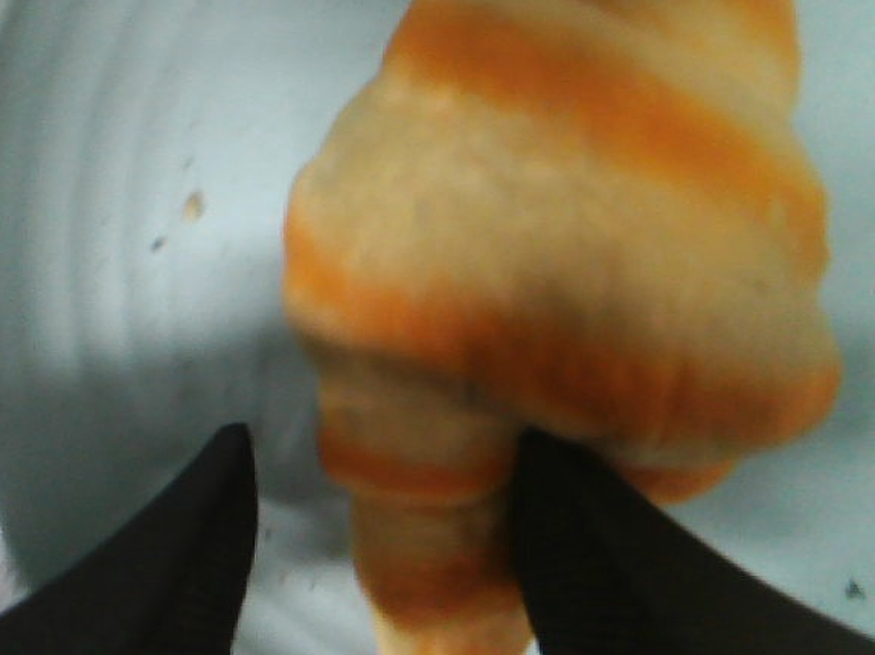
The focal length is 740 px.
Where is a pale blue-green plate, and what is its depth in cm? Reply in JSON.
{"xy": [99, 198], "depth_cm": 12.9}
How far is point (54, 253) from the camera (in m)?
0.12
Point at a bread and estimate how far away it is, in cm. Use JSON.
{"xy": [570, 229], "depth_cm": 9.8}
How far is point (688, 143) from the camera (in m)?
0.10
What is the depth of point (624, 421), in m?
0.10
